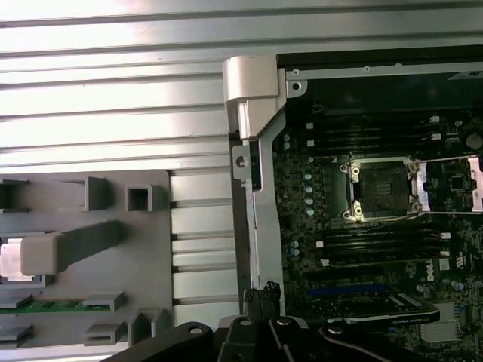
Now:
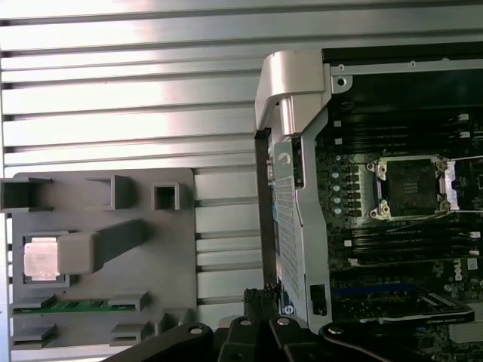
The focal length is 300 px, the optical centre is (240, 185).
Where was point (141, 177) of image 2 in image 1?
[117, 179]
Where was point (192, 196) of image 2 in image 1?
[168, 197]
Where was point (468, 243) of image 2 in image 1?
[439, 244]
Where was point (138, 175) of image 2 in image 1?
[114, 176]
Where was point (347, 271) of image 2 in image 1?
[320, 272]
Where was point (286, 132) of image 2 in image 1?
[243, 135]
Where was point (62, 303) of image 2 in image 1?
[38, 303]
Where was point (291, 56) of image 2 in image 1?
[247, 61]
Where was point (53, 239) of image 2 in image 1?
hidden
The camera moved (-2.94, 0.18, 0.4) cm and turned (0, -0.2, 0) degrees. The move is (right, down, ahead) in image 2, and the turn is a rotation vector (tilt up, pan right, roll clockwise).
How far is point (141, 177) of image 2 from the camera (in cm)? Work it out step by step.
Same point in image 1: (117, 179)
Lens distortion: small
Without the rotation = (117, 179) rotated by (0, 0.2, 0) degrees = (118, 179)
Disparity in x = 118 - 141 = -23 px
Pixels from centre = 118 - 240 = -122 px
Depth = (focal length * move right - pixels from centre * move ahead) / disparity = (300 * (-2.94) - (-122) * 0.4) / (-23) = (-882 - (-48.8)) / (-23) = -833.2 / (-23) = 36.2 cm
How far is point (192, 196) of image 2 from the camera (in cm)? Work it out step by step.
Same point in image 1: (168, 197)
Lens distortion: small
Without the rotation = (168, 197) rotated by (0, 0.2, 0) degrees = (169, 197)
Disparity in x = 169 - 192 = -23 px
Pixels from centre = 169 - 240 = -71 px
Depth = (focal length * move right - pixels from centre * move ahead) / disparity = (300 * (-2.94) - (-71) * 0.4) / (-23) = (-882 - (-28.4)) / (-23) = -853.6 / (-23) = 37.1 cm
